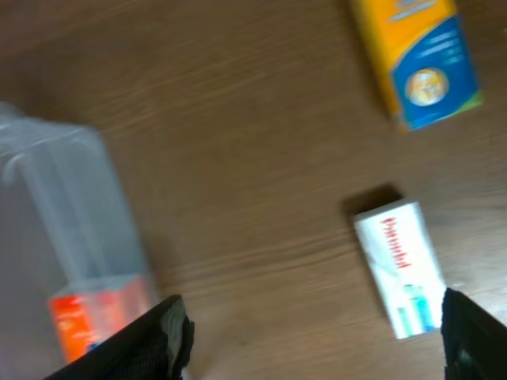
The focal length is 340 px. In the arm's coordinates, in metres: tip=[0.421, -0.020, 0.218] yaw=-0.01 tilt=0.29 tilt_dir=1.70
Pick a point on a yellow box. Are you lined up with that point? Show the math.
Yellow box: at (412, 33)
Going straight down, the gripper lands at: (312, 193)
Offset right in the picture ≈ 0.074 m
Offset up in the picture ≈ 0.128 m
Picture right, in the arm's axes = (cos(yaw), sin(yaw)) = (cos(-0.01), sin(-0.01)) = (1.000, -0.010)
Picture up, in the arm's axes = (-sin(yaw), cos(yaw)) = (0.010, 1.000)
Move = offset right × picture right + offset up × picture up = 0.074 × (1.000, -0.010) + 0.128 × (0.010, 1.000) = (0.075, 0.127) m
Goal = tip + move = (0.421, -0.020) + (0.075, 0.127) = (0.496, 0.107) m
Distance to move = √(0.075² + 0.127²) = 0.147 m
Lined up (within 0.02 m)? 0.147 ≥ 0.02, so no
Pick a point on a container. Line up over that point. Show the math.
Container: at (60, 286)
Going straight down, the gripper lands at: (312, 193)
Offset right in the picture ≈ -0.258 m
Offset up in the picture ≈ -0.101 m
Picture right, in the arm's axes = (cos(yaw), sin(yaw)) = (cos(-0.01), sin(-0.01)) = (1.000, -0.010)
Picture up, in the arm's axes = (-sin(yaw), cos(yaw)) = (0.010, 1.000)
Move = offset right × picture right + offset up × picture up = -0.258 × (1.000, -0.010) + (-0.101) × (0.010, 1.000) = (-0.259, -0.098) m
Goal = tip + move = (0.421, -0.020) + (-0.259, -0.098) = (0.162, -0.118) m
Distance to move = √((-0.259)² + (-0.098)²) = 0.277 m
Lined up already (within 0.02 m)? 0.277 ≥ 0.02, so no
